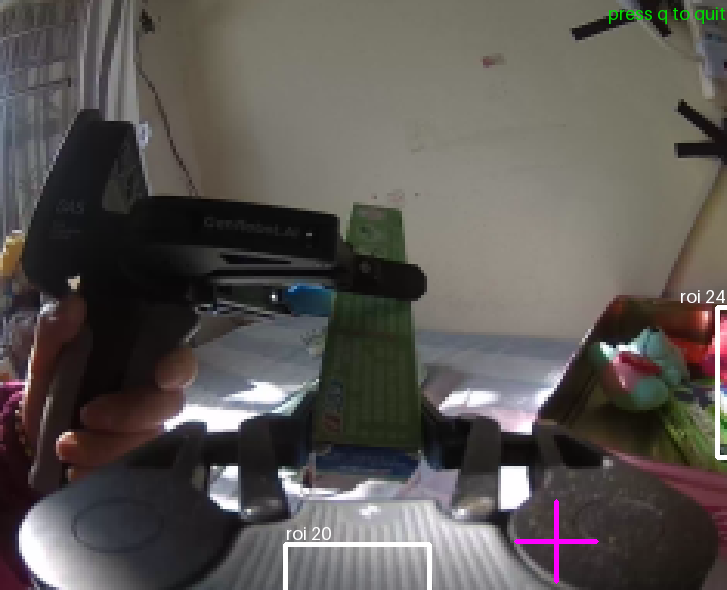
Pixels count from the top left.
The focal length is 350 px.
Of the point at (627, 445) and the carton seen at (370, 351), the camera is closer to the carton seen at (370, 351).
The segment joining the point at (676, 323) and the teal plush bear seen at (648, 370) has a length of 0.156 m.
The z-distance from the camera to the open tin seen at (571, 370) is 0.242 m.
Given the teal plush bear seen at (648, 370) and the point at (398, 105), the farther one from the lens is the point at (398, 105).
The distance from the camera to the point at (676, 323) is 0.305 m.
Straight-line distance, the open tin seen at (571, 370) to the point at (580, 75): 0.347 m.
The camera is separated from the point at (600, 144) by 0.327 m.
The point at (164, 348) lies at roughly 0.128 m from the camera.
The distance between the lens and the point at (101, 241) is 0.108 m.
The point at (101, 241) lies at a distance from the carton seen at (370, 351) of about 0.112 m.
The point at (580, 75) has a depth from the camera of 0.308 m.
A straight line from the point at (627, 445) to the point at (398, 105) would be 0.503 m long.
